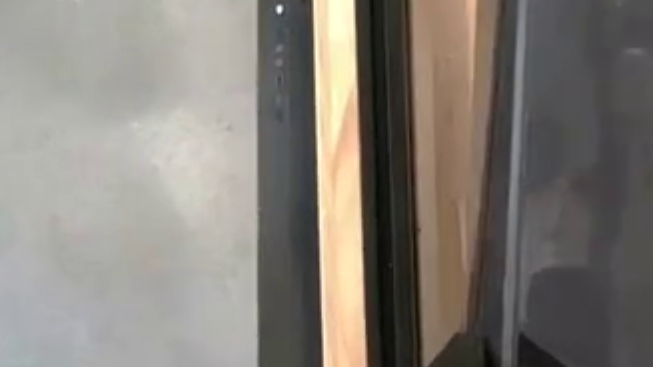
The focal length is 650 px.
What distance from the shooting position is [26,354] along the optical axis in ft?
4.611

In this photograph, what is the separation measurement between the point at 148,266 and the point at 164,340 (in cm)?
14.6

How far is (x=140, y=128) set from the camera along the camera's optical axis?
1344mm

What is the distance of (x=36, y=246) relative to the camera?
141.4 centimetres

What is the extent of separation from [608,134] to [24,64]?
4.707ft

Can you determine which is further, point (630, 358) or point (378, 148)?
point (378, 148)

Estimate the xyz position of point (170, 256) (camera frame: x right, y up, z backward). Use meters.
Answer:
(-0.292, -0.143, -1.297)

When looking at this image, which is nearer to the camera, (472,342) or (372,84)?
(472,342)

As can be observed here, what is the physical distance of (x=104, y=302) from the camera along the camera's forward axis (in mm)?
1345

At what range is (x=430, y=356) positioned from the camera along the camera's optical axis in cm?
26.1

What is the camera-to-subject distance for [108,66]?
138.2 centimetres

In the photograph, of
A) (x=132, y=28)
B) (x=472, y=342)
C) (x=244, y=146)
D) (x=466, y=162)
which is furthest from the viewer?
(x=132, y=28)

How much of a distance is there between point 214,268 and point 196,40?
43.2 centimetres

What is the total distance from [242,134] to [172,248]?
0.259m

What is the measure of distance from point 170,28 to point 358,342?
46.11 inches

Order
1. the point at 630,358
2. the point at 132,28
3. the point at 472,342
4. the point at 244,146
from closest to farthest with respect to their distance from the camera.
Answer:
the point at 472,342 → the point at 630,358 → the point at 244,146 → the point at 132,28

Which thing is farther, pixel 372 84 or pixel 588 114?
pixel 372 84

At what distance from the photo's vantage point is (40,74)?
1439 millimetres

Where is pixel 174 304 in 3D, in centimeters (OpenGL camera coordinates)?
(-28.6, -23.5, -128.7)

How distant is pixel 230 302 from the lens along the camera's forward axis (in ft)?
4.071

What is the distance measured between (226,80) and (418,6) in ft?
3.406

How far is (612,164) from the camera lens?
22.1 centimetres

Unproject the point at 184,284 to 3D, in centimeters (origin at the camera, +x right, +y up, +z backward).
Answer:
(-26.5, -19.5, -128.1)
